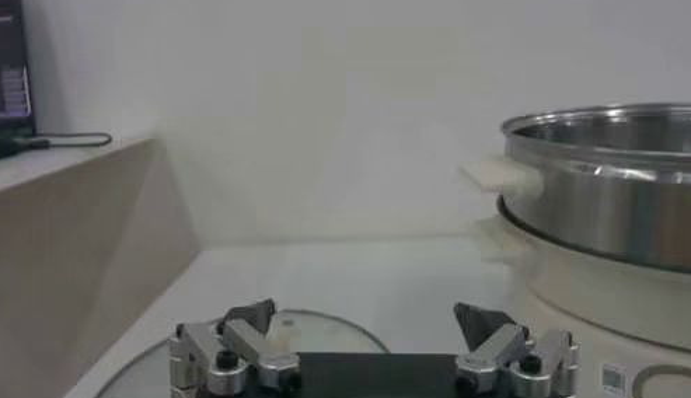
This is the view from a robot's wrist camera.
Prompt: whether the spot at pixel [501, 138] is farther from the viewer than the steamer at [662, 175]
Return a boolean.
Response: true

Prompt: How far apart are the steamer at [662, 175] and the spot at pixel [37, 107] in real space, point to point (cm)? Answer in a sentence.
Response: The distance from the steamer at [662, 175] to the spot at pixel [37, 107] is 87.8 centimeters.

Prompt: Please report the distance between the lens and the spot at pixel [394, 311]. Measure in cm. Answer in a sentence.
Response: From the viewpoint of this photo, the spot at pixel [394, 311] is 55.0 centimeters away.

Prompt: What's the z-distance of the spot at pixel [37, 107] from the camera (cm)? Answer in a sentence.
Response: The spot at pixel [37, 107] has a depth from the camera of 77.1 centimeters.

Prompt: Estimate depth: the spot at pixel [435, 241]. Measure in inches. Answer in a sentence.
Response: Measured from the camera, the spot at pixel [435, 241] is 28.6 inches away.

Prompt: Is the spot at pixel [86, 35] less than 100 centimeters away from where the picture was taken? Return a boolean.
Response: true

